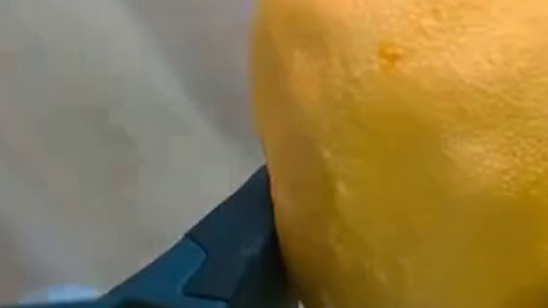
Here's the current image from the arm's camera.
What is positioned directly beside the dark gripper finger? A rounded, yellow-orange object.
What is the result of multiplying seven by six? Forty-two.
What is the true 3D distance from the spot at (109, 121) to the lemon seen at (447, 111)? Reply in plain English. The spot at (109, 121) and the lemon seen at (447, 111) are 4.4 inches apart.
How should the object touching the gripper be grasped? Gently, to avoid bruising its surface.
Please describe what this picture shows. The picture shows a close view of a rounded yellow-orange object, possibly a fruit, beside a dark gripper finger, with a blurred pale background.
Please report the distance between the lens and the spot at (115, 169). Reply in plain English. The camera is separated from the spot at (115, 169) by 6.5 inches.
